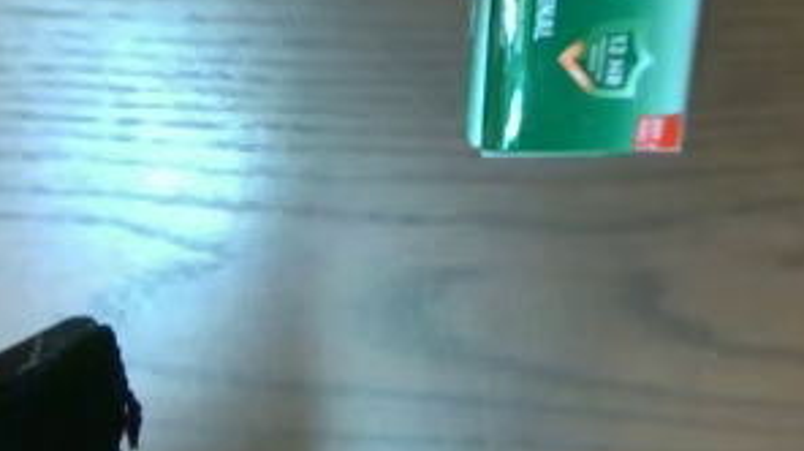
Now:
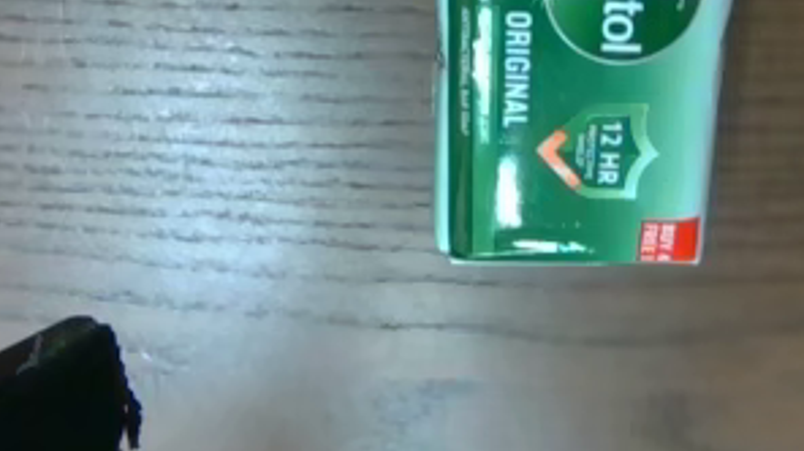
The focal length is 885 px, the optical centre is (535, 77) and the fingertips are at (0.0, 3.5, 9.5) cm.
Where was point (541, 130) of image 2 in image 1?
[563, 43]
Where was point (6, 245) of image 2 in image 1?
[83, 156]
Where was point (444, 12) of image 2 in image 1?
out of view
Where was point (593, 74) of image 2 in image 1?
out of view
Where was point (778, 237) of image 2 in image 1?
[733, 133]
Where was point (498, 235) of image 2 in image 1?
[521, 130]
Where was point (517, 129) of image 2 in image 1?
[544, 41]
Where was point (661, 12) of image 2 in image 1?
out of view
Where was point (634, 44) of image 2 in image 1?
out of view
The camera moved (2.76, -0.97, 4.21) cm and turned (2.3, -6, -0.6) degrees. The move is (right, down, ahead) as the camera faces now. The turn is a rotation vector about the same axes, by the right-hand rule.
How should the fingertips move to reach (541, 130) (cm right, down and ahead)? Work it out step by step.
Same point in image 1: (563, 43)
Lens distortion: small
With the camera's turn undone = (563, 43) rotated by (-2.3, 6, 0.6) degrees = (657, 79)
Disparity in x = 657 - 541 = 116 px
Pixels from centre = 657 - 535 = 122 px
Depth = (focal length × move right - pixels from centre × move ahead) / disparity = (885 × 2.76 - 122 × 4.21) / 116 = (2442.6 - 513.62) / 116 = 1928.98 / 116 = 16.6 cm
Right of the camera = (x - centre x) × depth / focal length = (541 - 535) × 16.6 / 885 = 0.1 cm
Down from the camera = (y - centre y) × depth / focal length = (130 - 77) × 16.6 / 885 = 1.0 cm
Offset = (right, down, depth) - fingertips = (0.1, 1.0, 16.6) - (0.0, 3.5, 9.5) = (0.1, -2.5, 7.1) cm
If I closed now, would that point be between the fingertips? no
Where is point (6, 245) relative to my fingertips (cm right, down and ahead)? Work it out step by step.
Same point in image 1: (83, 156)
Lens distortion: small
With the camera's turn undone = (83, 156) rotated by (-2.3, 6, 0.6) degrees = (192, 183)
Disparity in x = 192 - 6 = 186 px
Pixels from centre = 192 - 535 = -343 px
Depth = (focal length × move right - pixels from centre × move ahead) / disparity = (885 × 2.76 - (-343) × 4.21) / 186 = (2442.6 - (-1444.03)) / 186 = 3886.63 / 186 = 20.9 cm
Right of the camera = (x - centre x) × depth / focal length = (6 - 535) × 20.9 / 885 = -12.5 cm
Down from the camera = (y - centre y) × depth / focal length = (245 - 77) × 20.9 / 885 = 4.0 cm
Offset = (right, down, depth) - fingertips = (-12.5, 4.0, 20.9) - (0.0, 3.5, 9.5) = (-12.5, 0.5, 11.4) cm
If I closed now, would that point be between the fingertips? no
